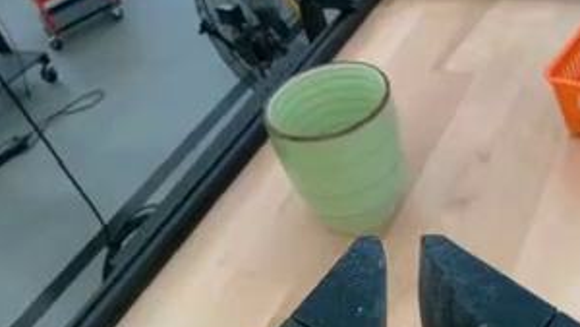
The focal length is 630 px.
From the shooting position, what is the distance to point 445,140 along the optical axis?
0.51 m

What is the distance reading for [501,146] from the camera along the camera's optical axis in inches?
18.93

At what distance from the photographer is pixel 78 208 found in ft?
7.17

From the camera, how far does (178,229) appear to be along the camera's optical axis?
1.666 ft

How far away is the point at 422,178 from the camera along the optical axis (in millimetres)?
480

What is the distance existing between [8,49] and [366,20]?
9.304 feet

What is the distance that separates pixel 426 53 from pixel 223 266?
0.30 metres

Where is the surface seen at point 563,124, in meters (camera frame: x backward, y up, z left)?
(-0.476, 0.030, -0.215)

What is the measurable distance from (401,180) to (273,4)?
4.902 ft

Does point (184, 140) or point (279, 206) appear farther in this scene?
point (184, 140)

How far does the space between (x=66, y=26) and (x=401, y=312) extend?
3304mm

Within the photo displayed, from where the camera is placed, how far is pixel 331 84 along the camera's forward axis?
443mm

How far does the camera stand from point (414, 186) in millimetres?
476

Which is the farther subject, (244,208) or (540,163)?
(244,208)

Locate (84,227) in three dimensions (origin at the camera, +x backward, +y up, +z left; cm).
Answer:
(-208.7, -20.5, 66.1)

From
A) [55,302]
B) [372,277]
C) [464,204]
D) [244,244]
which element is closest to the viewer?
[372,277]

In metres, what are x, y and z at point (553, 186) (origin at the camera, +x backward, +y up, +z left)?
(-0.433, -0.017, -0.188)

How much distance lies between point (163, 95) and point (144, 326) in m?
2.24

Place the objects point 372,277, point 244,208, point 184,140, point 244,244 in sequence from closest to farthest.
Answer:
point 372,277, point 244,244, point 244,208, point 184,140

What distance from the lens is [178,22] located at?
315.3 centimetres

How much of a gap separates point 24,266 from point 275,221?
5.779ft

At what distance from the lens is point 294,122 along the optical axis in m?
0.44

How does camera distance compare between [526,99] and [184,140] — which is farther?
[184,140]
